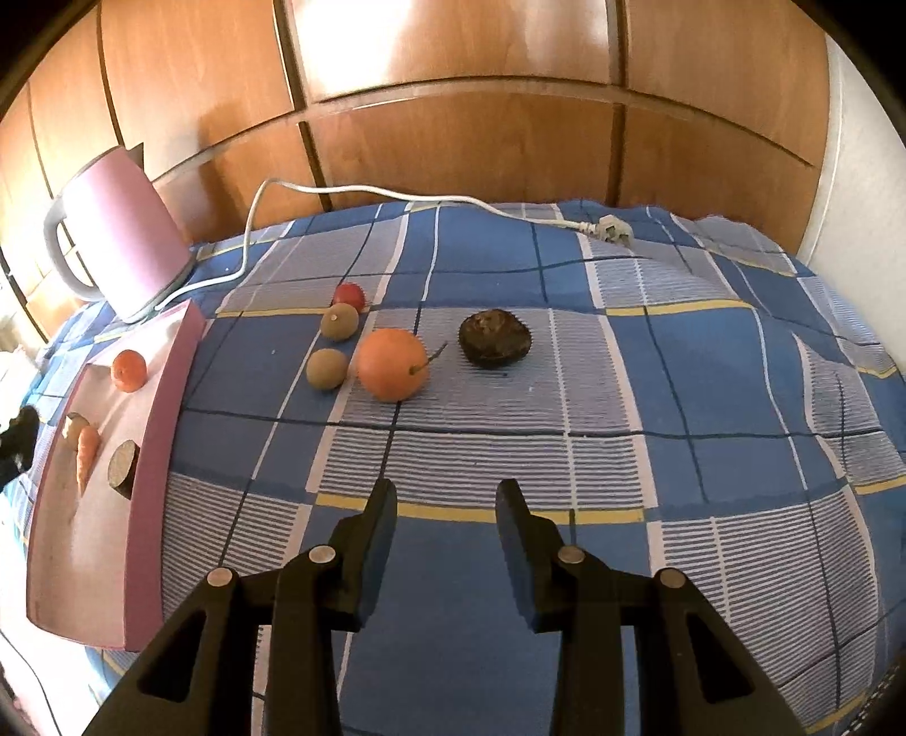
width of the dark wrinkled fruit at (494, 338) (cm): 4.2
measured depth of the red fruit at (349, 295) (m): 0.247
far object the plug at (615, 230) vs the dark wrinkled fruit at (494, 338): plug
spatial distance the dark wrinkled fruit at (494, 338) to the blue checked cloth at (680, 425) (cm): 12.2
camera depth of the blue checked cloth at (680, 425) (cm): 16.8
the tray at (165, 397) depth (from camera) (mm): 185
